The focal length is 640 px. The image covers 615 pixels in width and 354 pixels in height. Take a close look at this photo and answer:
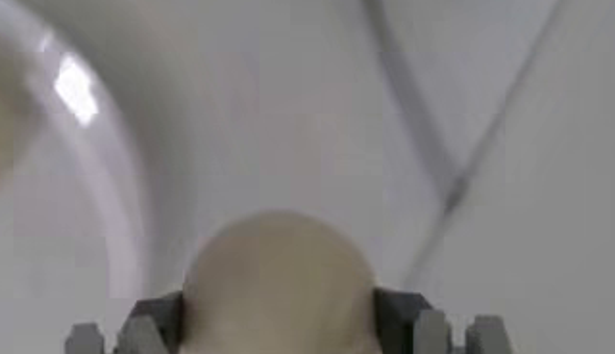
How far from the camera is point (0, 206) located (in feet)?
1.147

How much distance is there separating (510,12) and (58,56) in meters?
0.352

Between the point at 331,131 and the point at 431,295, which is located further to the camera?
the point at 431,295

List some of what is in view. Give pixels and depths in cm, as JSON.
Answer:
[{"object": "plate", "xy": [118, 170], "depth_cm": 36.7}]

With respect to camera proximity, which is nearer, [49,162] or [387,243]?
[49,162]

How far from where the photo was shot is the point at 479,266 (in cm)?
53.0

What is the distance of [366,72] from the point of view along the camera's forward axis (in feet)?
1.507

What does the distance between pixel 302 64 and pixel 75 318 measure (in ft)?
0.723

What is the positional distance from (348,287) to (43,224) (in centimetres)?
21.4

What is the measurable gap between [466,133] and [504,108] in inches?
1.73

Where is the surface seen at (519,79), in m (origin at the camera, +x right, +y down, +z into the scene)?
(0.172, -0.079, 0.529)

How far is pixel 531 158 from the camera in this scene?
54.3cm

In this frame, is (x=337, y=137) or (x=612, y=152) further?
(x=612, y=152)

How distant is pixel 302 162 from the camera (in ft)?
1.456

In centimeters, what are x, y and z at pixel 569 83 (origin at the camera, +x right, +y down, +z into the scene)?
(22.2, -7.9, 55.2)

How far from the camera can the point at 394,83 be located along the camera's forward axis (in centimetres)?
47.2

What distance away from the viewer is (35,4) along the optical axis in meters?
0.350

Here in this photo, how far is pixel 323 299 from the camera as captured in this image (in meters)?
0.225
